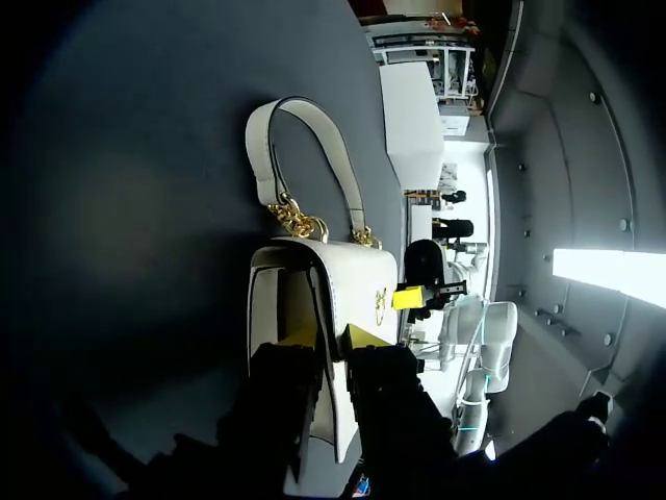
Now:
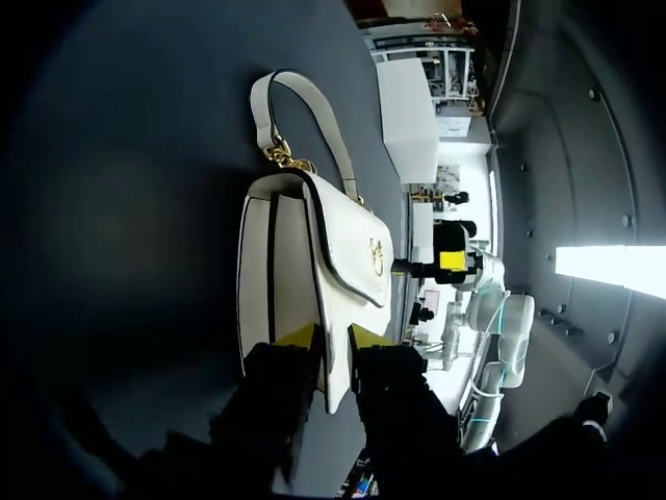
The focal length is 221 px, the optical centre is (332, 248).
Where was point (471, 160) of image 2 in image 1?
[469, 159]
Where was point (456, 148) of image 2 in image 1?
[454, 147]
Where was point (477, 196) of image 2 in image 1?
[474, 195]
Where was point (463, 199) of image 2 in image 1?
[460, 198]
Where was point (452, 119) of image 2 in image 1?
[450, 118]
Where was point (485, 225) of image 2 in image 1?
[482, 224]
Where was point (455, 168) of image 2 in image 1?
[452, 167]
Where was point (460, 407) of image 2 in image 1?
[454, 409]
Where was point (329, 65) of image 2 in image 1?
[335, 75]
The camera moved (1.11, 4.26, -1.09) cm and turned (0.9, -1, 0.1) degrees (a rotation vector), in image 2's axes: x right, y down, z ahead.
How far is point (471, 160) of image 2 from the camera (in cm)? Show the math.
Match in image 1: (469, 159)
Lens distortion: too large to triangulate
Depth by eye ≈ 444.7 cm
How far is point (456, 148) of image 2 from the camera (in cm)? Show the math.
Match in image 1: (454, 147)
Lens distortion: too large to triangulate
Depth by eye ≈ 440.9 cm
